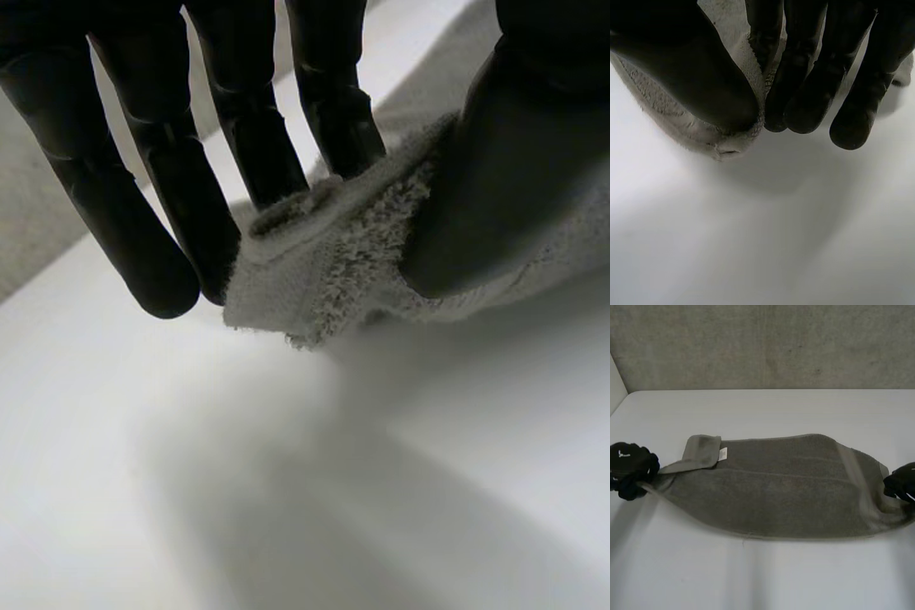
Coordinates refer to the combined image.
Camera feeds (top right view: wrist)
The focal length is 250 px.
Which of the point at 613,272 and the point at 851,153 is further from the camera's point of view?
the point at 851,153

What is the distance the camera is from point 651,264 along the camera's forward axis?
160 mm

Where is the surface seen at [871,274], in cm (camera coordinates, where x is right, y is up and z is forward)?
(7.5, -8.5, 17.1)

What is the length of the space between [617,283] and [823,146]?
0.578ft

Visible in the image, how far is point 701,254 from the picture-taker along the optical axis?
0.545ft

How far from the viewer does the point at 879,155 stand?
0.719ft

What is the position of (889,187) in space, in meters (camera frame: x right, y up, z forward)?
(0.106, -0.029, 0.205)

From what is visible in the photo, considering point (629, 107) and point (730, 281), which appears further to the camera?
point (629, 107)

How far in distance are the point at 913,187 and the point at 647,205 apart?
211mm

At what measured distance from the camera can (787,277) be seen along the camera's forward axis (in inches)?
6.52

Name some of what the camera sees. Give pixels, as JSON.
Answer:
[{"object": "towel", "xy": [696, 136]}]

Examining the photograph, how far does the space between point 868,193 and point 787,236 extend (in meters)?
0.077

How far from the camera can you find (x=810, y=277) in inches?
6.56

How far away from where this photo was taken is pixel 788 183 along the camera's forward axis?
196mm

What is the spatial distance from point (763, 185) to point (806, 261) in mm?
61

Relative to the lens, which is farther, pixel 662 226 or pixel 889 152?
pixel 889 152

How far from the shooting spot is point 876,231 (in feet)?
0.611

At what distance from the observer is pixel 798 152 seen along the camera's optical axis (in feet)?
0.691
